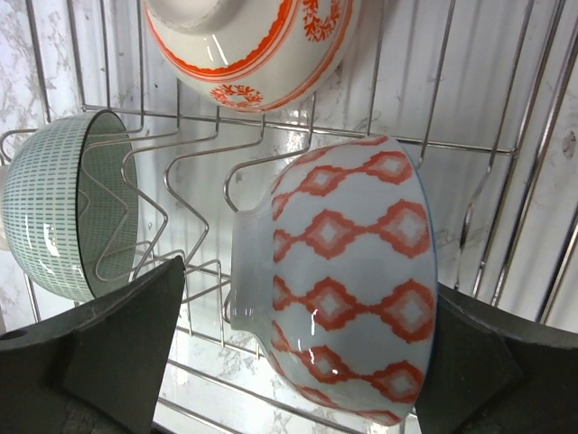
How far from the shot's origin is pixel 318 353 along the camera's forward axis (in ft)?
0.310

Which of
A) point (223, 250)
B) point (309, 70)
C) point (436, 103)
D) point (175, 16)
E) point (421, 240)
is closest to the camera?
point (421, 240)

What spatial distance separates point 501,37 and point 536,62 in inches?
0.81

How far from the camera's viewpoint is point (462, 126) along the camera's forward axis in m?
0.191

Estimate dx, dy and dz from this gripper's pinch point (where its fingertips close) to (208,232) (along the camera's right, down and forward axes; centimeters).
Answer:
(-6.1, -0.9, 13.1)

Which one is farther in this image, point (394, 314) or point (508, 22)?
point (508, 22)

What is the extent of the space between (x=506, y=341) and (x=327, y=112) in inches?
6.89

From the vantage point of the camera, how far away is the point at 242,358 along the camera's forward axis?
0.308 metres

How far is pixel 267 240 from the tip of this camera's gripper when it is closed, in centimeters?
4.6

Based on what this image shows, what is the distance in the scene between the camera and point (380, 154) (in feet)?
0.339

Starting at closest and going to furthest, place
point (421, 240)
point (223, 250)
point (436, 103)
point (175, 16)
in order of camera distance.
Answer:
point (421, 240), point (175, 16), point (436, 103), point (223, 250)

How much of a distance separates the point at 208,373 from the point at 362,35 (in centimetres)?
30.6

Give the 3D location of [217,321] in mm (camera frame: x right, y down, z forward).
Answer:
(-61, 90, 306)

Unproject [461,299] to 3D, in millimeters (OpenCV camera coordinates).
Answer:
(48, 22, 96)

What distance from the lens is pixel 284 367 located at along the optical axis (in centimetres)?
10.5

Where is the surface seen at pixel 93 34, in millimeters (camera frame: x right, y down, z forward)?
(-147, -139, 265)

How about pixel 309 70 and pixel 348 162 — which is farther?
pixel 309 70

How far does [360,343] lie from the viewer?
91mm

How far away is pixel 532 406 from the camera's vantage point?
62 mm

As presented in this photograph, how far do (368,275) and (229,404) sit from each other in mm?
302

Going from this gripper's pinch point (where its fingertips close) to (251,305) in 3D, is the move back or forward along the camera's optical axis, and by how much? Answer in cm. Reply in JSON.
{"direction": "back", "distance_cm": 4.1}

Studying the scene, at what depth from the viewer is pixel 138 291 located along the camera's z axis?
10.5 cm

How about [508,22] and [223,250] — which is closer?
[508,22]

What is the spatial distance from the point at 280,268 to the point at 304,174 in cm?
3.0

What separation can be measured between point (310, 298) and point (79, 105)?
0.955ft

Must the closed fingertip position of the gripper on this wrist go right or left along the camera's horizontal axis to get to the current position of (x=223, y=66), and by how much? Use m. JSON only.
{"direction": "left", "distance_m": 0.027}

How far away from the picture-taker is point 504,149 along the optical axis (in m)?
0.187
